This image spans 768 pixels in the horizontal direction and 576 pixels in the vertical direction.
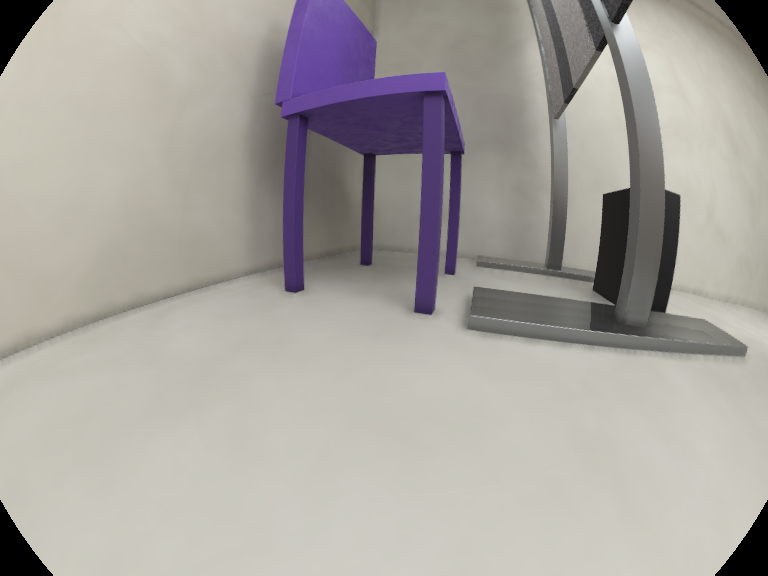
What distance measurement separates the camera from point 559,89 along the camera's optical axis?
0.762 meters

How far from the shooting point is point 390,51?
1.332m

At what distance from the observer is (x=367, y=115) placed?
23.23 inches

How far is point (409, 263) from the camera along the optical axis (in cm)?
121.9

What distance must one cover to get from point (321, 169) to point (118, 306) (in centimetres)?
105.1

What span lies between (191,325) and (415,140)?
2.761 ft

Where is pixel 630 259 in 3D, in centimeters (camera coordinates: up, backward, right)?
(6.3, -40.1, 54.4)

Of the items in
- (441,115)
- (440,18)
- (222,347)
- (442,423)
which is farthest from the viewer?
(440,18)

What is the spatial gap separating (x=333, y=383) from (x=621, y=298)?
2.053 ft

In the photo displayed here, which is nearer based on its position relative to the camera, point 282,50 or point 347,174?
point 282,50

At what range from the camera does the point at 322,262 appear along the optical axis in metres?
1.165

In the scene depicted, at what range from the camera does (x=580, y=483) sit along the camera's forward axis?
13.9cm

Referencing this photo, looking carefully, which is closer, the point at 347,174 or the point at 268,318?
the point at 268,318

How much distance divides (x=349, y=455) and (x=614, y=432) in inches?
11.43

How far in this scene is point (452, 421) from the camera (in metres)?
0.245

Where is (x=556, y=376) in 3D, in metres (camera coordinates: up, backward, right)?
(-0.129, -0.312, 0.251)

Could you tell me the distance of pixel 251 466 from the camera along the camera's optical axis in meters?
0.169

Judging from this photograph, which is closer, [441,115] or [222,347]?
[222,347]

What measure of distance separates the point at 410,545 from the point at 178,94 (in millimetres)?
985

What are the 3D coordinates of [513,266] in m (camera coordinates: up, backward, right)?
(0.103, -1.162, 0.621)

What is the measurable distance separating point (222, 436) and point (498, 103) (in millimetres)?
1827

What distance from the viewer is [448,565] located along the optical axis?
9.7 cm

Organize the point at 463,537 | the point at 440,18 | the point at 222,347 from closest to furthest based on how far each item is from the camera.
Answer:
1. the point at 463,537
2. the point at 222,347
3. the point at 440,18
